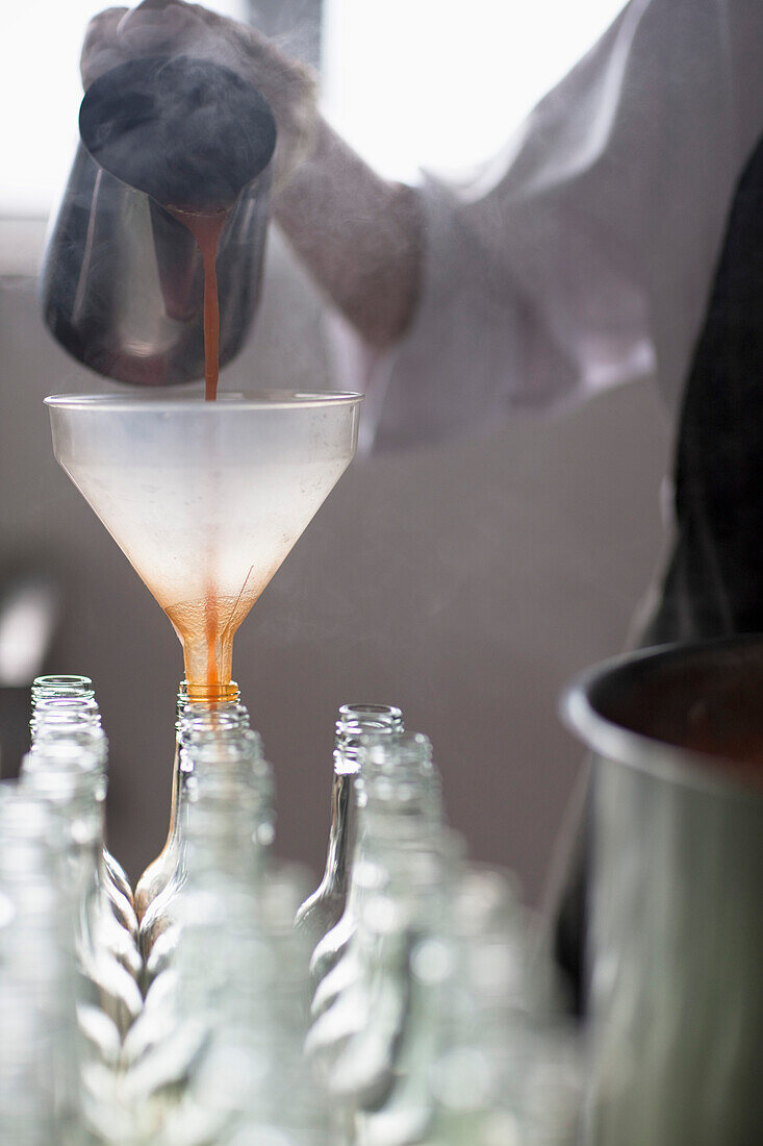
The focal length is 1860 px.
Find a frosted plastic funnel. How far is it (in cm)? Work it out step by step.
Location: (206, 497)
Opposite edges: (166, 397), (225, 692)
Span in pixels = sqrt((225 - 166)**2 + (692 - 397)**2) = 301 px
Real span ~ 13.0 cm
Depth = focal length * real span / span in pixels = 1860 * 13.0 / 301 = 80.3 cm
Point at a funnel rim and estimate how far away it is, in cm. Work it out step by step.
Location: (202, 403)
Opposite edges: (46, 403), (362, 399)
Span in pixels = sqrt((362 - 46)**2 + (403 - 399)**2) = 316 px
Real span ~ 13.9 cm
Depth = focal length * real span / span in pixels = 1860 * 13.9 / 316 = 81.8 cm
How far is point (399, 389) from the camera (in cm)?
95.5
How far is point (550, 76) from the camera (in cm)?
92.8
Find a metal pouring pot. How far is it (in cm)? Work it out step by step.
Location: (150, 250)
Opposite edges: (129, 380), (180, 59)
Span in pixels = sqrt((180 - 129)**2 + (380 - 59)**2) = 325 px
Real span ~ 15.3 cm
Depth = focal length * real span / span in pixels = 1860 * 15.3 / 325 = 87.6 cm
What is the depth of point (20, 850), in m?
0.629
